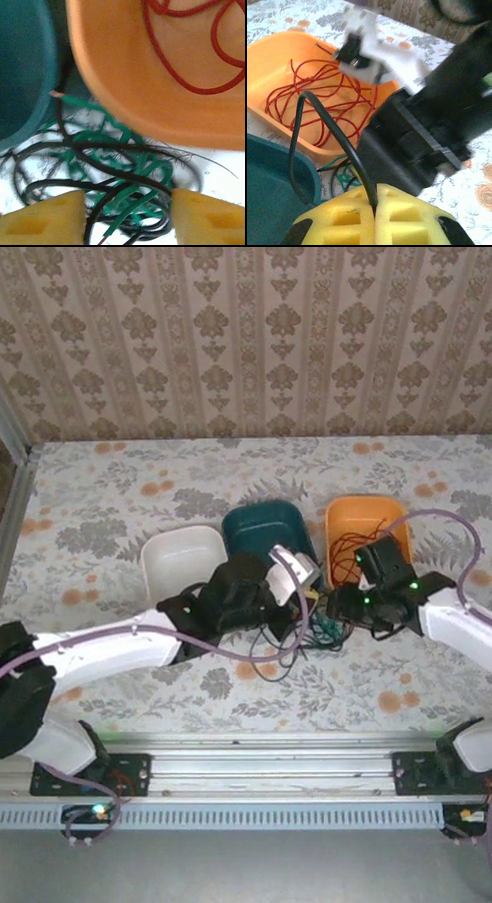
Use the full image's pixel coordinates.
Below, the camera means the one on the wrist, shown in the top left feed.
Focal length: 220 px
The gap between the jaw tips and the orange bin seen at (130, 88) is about 0.051 m.
